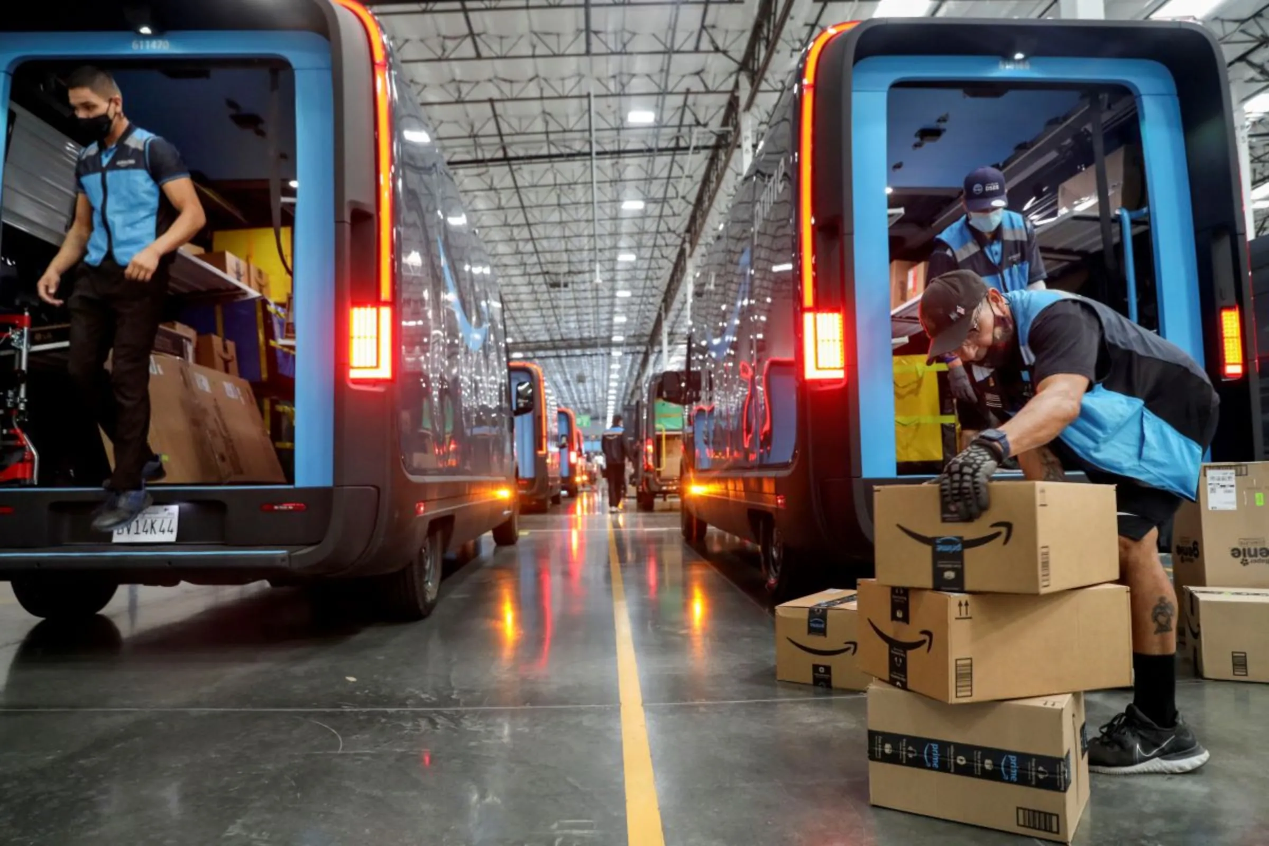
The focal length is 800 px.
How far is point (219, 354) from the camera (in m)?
5.141
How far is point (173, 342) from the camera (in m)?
4.805
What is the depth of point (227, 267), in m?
5.180
